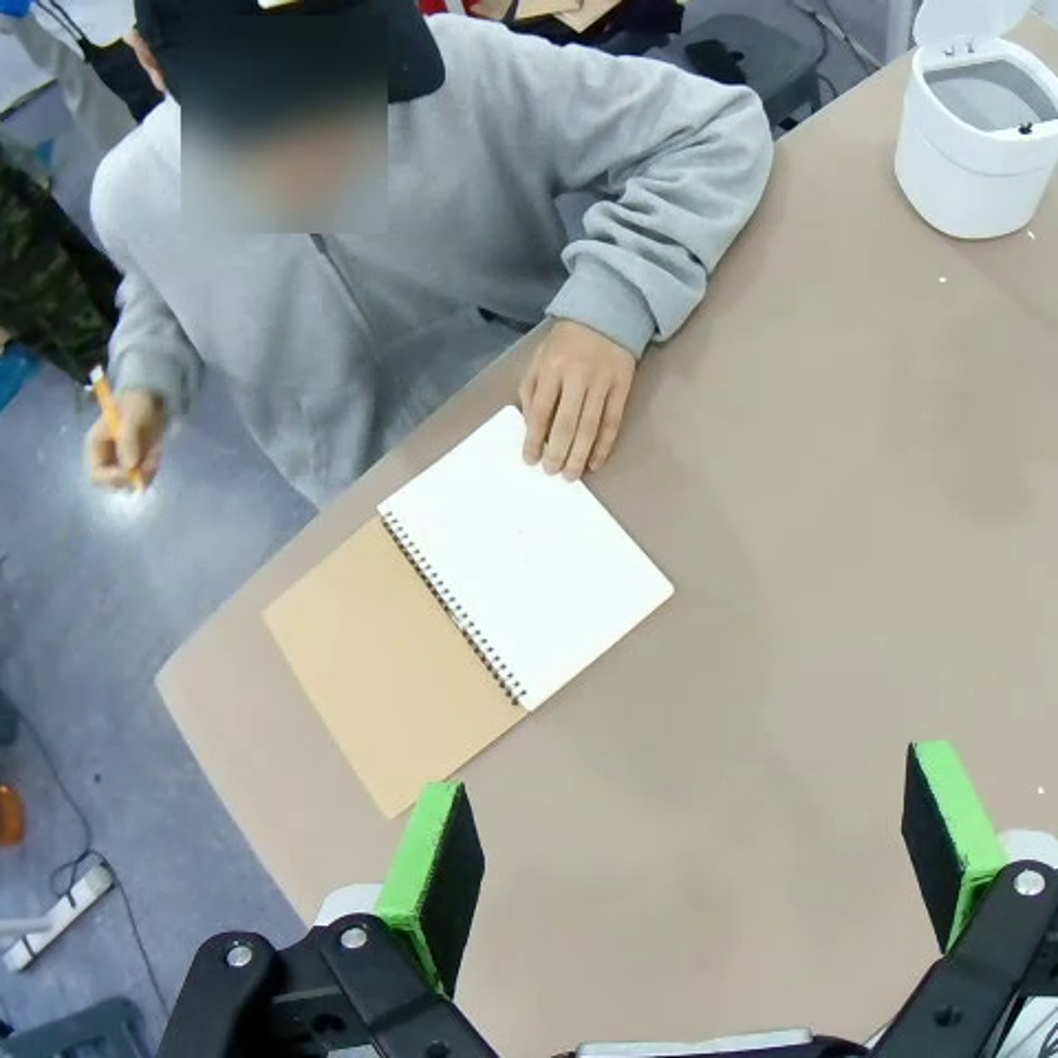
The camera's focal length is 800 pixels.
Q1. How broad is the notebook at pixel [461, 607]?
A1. Roughly 27.9 cm.

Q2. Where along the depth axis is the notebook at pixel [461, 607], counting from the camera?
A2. It's about 60.4 cm away.

